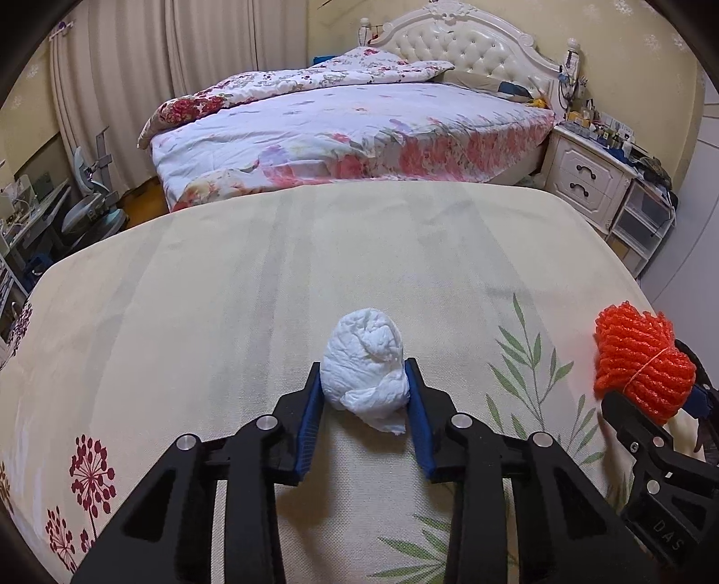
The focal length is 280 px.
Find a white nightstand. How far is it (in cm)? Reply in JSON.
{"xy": [580, 171], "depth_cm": 100.4}
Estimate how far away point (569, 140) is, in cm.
94.8
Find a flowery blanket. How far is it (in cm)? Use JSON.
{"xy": [185, 321], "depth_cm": 14.5}
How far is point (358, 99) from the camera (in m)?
0.64
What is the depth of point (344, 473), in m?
0.10
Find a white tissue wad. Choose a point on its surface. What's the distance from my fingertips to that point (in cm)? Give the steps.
Where the fingertips would meet: at (363, 374), depth ≈ 13.1 cm
White tissue wad: at (363, 376), depth ≈ 9.6 cm
Ahead = object depth − fingertip depth = 9.6 − 13.1 = -3.5 cm
Right of the fingertips ≈ 0.0 cm
Down from the fingertips ≈ -0.8 cm
Straight-line distance = √(ahead² + right² + down²) = √((-3.5)² + 0.0² + (-0.8)²) = 3.6 cm
